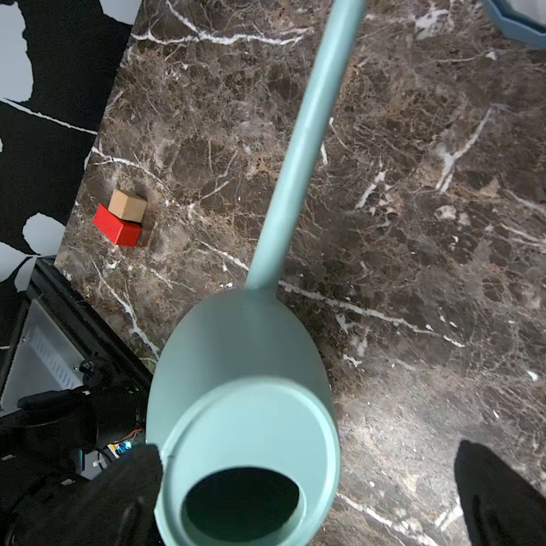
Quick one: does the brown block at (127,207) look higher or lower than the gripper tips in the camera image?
higher

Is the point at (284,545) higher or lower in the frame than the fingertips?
lower

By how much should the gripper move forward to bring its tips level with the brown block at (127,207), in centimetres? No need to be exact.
33cm

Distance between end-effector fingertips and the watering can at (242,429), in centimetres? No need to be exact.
4cm

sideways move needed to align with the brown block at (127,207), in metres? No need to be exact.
0.23m to the left

